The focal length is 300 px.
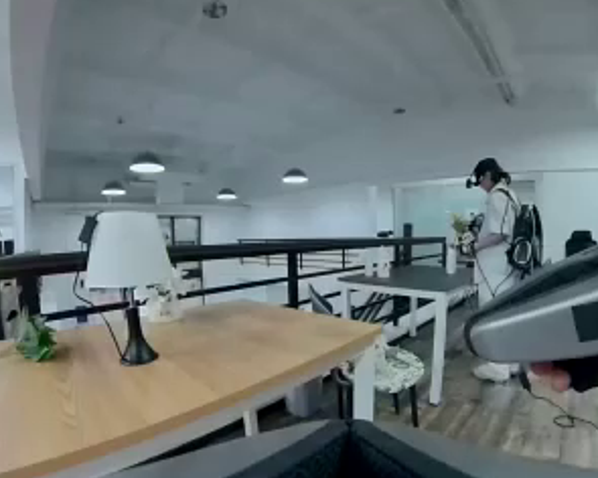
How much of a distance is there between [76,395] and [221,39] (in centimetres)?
440.3

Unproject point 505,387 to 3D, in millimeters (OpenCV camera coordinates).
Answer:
(1462, 1056, 1725)

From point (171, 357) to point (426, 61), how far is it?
4943mm

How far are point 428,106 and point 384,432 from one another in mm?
6328

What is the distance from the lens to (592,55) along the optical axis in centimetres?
276.6

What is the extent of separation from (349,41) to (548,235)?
4.46m

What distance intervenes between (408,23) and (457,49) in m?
0.89

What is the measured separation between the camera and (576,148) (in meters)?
3.88

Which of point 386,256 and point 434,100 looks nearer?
point 386,256

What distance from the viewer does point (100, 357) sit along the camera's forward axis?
2.519ft

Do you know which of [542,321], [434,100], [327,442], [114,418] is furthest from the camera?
[434,100]

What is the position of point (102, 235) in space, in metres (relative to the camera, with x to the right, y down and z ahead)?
(-0.467, -0.015, 0.687)

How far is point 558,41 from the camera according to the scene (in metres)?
2.79

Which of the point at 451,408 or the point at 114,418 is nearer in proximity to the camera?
the point at 114,418

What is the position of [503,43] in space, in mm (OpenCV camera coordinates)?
(2536, -2648, 3153)

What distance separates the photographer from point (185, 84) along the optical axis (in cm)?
464.9

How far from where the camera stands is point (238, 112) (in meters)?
5.63

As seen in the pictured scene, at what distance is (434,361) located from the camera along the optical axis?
1689mm

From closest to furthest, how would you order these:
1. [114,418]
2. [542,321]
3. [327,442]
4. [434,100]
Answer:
[327,442], [542,321], [114,418], [434,100]

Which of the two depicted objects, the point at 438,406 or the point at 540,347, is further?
the point at 438,406

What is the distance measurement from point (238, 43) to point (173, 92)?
1.56m

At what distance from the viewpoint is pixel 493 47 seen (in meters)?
3.17

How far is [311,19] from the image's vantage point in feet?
11.23
